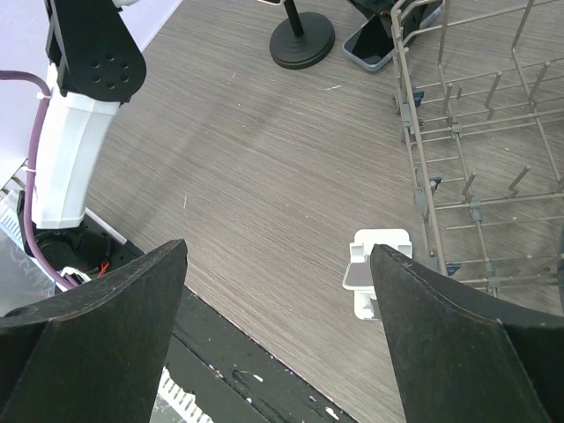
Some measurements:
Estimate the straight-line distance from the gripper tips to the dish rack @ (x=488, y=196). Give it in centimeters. 36.8 cm
